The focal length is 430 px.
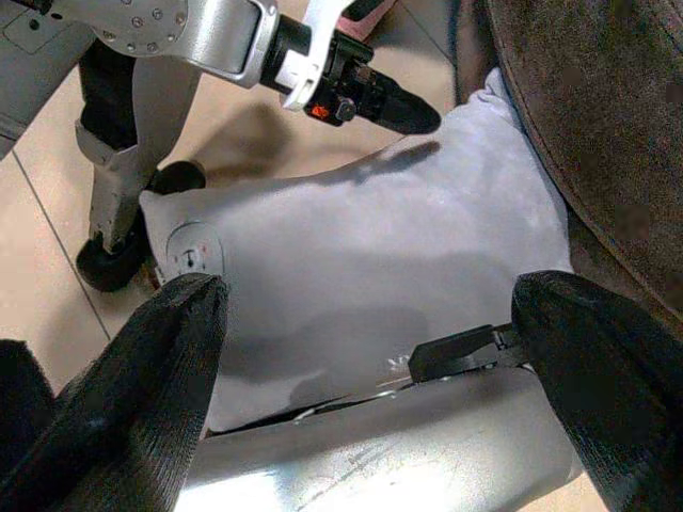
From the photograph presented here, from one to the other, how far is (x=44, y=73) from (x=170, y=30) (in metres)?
0.107

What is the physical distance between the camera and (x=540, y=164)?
36.7cm

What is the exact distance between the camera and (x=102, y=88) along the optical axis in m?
0.365

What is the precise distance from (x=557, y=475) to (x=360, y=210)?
0.255m

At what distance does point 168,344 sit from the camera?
6.9 cm

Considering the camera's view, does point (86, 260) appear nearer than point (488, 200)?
No

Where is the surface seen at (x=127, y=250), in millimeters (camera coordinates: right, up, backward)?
(-275, -3, -546)

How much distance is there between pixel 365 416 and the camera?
0.161 metres

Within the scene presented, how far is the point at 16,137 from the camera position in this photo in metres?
0.295

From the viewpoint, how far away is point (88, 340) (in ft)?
1.871

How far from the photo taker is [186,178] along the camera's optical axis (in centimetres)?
56.7

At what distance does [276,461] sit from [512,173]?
0.312m

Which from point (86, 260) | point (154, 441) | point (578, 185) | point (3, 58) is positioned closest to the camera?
point (154, 441)

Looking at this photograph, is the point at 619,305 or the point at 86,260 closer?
the point at 619,305

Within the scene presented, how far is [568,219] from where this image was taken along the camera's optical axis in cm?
39.0

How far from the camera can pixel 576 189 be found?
1.113 ft

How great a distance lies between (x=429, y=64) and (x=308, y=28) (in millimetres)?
375

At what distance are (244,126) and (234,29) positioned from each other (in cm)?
36.1

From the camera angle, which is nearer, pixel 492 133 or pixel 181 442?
pixel 181 442

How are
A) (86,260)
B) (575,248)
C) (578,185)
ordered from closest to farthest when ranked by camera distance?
1. (578,185)
2. (575,248)
3. (86,260)

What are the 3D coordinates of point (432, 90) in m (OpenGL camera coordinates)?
(0.124, 0.219, -0.596)

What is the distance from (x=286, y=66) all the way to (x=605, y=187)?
0.769 ft

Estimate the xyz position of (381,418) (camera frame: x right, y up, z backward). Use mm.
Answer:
(14, -64, -160)
